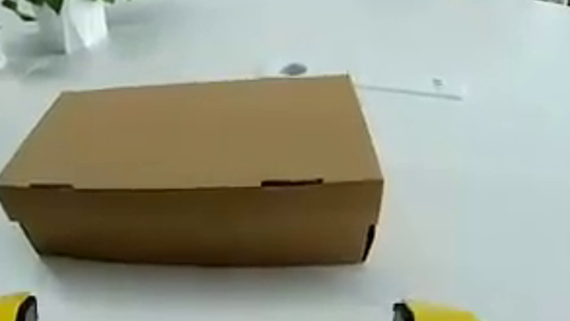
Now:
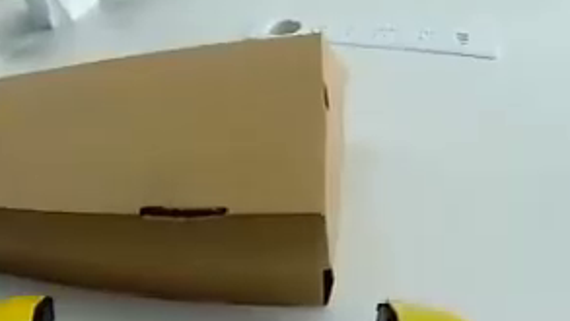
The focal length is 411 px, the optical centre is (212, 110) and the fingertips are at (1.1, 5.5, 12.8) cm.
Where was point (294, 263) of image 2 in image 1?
[344, 223]
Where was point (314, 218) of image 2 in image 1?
[374, 184]
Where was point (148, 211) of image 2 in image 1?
[266, 183]
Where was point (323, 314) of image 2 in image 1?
[358, 267]
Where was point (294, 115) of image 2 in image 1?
[338, 129]
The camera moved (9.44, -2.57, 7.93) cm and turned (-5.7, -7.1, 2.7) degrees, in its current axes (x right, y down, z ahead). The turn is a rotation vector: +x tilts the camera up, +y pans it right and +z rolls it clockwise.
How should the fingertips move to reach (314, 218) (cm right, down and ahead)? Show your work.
In image 1: (374, 184)
Lens distortion: too large to triangulate
Estimated depth ≈ 15.5 cm
Right of the camera ≈ 4.0 cm
Down from the camera ≈ 4.3 cm
Offset = (right, down, depth) - fingertips = (4.0, 4.3, 15.5) - (1.1, 5.5, 12.8) = (2.9, -1.2, 2.7) cm
Is that point where the fingertips would close? no
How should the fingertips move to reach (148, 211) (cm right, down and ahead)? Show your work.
In image 1: (266, 183)
Lens distortion: small
Corrected for the turn = (266, 183) rotated by (5.7, 7.1, -2.7) degrees = (320, 139)
Shift in x = 320 - 148 = 172 px
Pixels from centre = 320 - 212 = 108 px
Depth = (focal length * move right - pixels from centre * move ahead) / shift = (411 * 9.44 - 108 * 7.93) / 172 = (3879.84 - 856.44) / 172 = 3023.4 / 172 = 17.6 cm
Right of the camera = (x - centre x) * depth / focal length = (148 - 212) * 17.6 / 411 = -2.7 cm
Down from the camera = (y - centre y) * depth / focal length = (211 - 110) * 17.6 / 411 = 4.3 cm
Offset = (right, down, depth) - fingertips = (-2.7, 4.3, 17.6) - (1.1, 5.5, 12.8) = (-3.8, -1.2, 4.8) cm
Is that point where the fingertips would close? no
